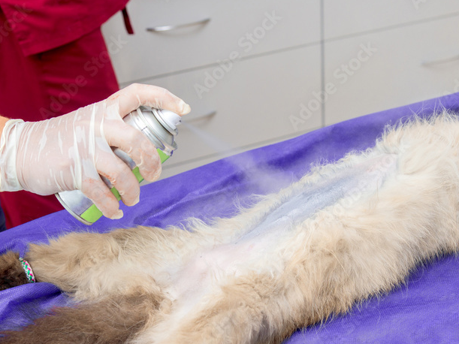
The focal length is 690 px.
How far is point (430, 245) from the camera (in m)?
0.793
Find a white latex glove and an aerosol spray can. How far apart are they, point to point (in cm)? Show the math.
White latex glove: at (86, 150), depth ~ 62.5 cm
Aerosol spray can: at (154, 134), depth ~ 62.7 cm
Gap in the image plane ~ 6.3 cm
Depth gap = 62.7 - 62.5 = 0.2 cm
Total distance = sqrt(gap in the image plane**2 + depth gap**2) = sqrt(6.3**2 + 0.2**2) = 6.3 cm
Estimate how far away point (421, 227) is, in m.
0.785
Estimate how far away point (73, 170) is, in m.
0.628
